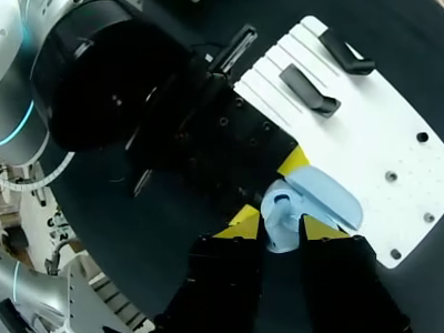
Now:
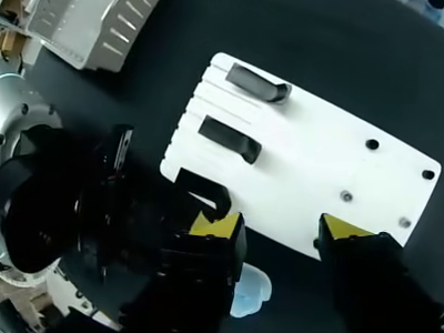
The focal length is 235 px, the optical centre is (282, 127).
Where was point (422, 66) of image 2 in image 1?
out of view
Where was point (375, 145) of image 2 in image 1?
[425, 139]
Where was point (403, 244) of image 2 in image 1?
[420, 239]
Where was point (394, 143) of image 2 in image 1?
[438, 144]
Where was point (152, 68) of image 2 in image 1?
[236, 9]
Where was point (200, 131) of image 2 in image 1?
[281, 75]
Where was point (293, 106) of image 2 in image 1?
[368, 82]
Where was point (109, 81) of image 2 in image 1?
[181, 8]
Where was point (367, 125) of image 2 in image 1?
[421, 121]
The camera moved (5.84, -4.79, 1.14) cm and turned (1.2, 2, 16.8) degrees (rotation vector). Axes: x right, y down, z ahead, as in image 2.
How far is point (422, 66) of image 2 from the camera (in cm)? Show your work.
In image 1: out of view, so can't triangulate
Estimated depth ≈ 24.7 cm
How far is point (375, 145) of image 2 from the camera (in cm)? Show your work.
In image 1: (425, 139)
Lens distortion: too large to triangulate
Estimated depth ≈ 23.0 cm
